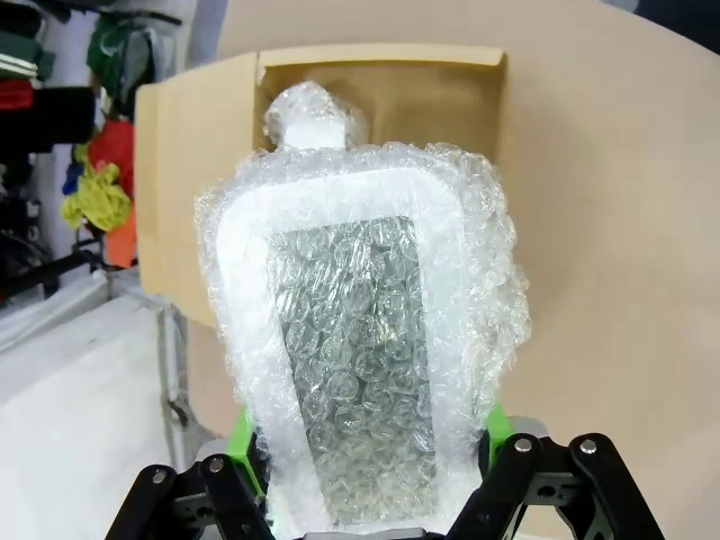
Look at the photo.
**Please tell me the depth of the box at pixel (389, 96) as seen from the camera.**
Approximately 33.9 cm

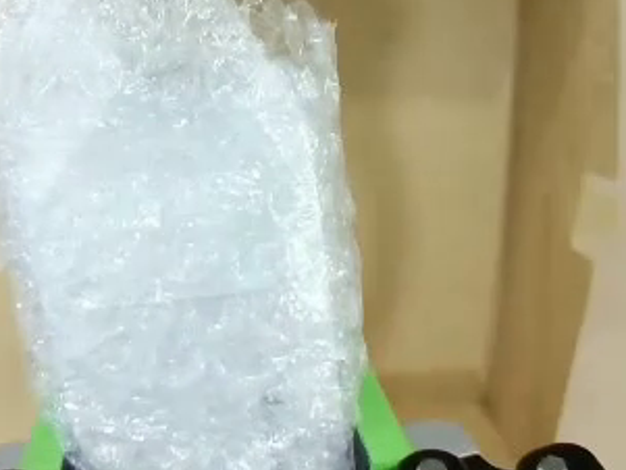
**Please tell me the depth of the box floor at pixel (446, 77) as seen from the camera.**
Approximately 32.2 cm

